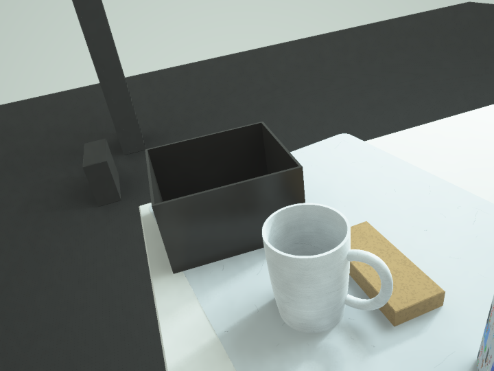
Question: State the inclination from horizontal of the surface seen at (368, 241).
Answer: 0 deg

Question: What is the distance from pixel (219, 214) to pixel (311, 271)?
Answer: 6.1 inches

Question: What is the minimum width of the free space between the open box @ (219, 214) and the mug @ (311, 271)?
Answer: 2.7 inches

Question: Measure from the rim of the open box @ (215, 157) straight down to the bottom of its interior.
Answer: 3.8 inches

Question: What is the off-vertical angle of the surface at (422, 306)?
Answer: 0 deg

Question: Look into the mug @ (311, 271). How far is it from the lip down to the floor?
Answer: 3.7 inches

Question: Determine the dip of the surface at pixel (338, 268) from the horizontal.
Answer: 89 deg

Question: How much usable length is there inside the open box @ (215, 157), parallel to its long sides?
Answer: 6.6 inches

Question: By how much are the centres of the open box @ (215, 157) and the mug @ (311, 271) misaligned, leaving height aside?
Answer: 7.4 inches

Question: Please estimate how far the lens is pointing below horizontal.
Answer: 31 deg

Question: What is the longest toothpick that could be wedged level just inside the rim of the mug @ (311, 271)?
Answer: 2.9 inches

